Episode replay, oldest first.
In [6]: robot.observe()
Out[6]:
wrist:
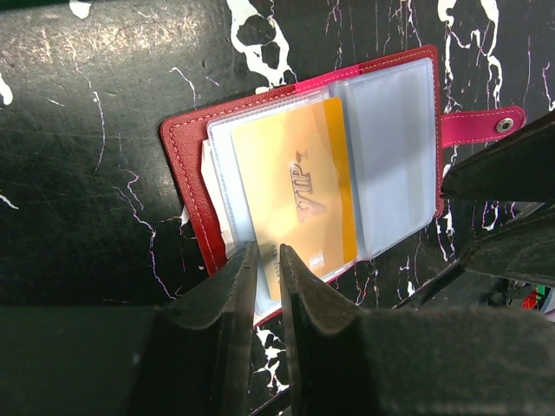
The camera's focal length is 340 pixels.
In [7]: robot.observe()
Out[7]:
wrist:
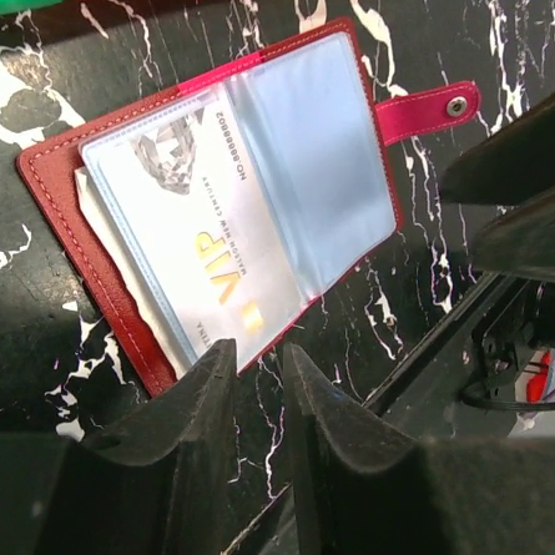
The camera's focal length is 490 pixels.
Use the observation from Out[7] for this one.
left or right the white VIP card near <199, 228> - left
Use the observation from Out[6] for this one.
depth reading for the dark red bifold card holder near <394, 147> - 177 mm
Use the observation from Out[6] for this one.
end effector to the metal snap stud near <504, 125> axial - 93 mm
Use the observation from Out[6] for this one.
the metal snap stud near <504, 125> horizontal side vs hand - right
